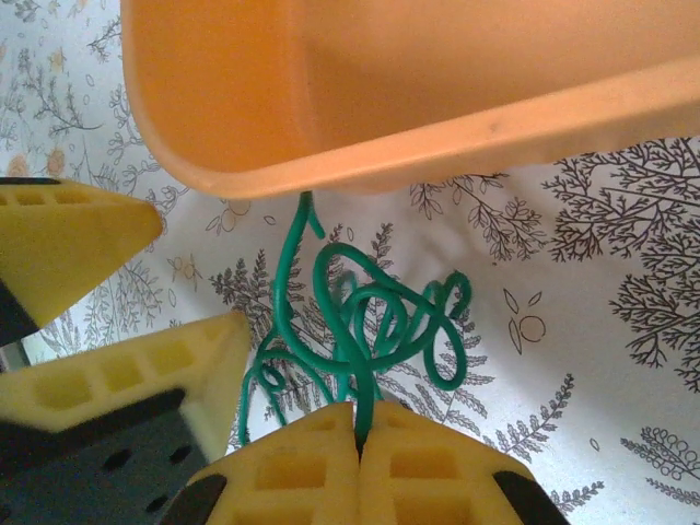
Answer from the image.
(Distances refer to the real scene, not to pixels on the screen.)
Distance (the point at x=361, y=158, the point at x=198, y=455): 0.09 m
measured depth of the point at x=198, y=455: 0.11 m
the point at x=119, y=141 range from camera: 0.23 m
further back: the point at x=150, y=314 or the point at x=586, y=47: the point at x=150, y=314
